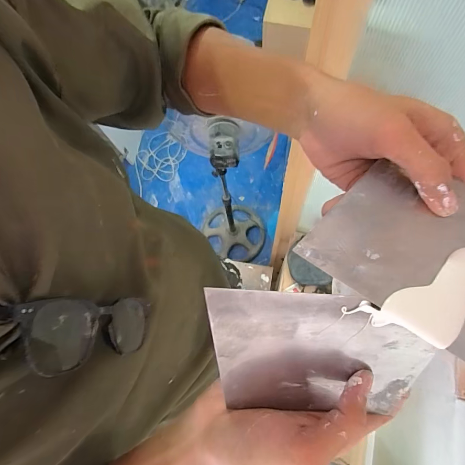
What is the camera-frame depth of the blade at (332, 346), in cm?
19.2
